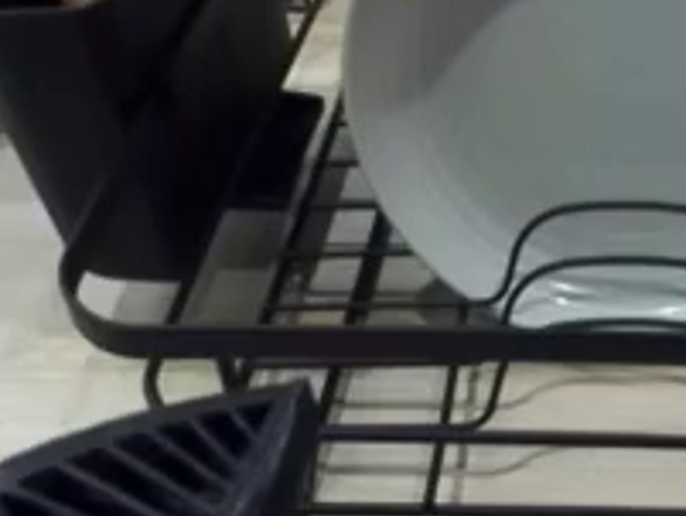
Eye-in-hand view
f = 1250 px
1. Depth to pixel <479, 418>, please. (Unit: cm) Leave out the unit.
37.7
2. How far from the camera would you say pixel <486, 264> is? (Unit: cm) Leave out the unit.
39.9
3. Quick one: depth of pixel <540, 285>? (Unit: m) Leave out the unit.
0.398
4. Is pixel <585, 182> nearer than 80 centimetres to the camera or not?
yes
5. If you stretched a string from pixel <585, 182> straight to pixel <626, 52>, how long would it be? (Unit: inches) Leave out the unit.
1.7
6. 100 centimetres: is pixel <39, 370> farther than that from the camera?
no
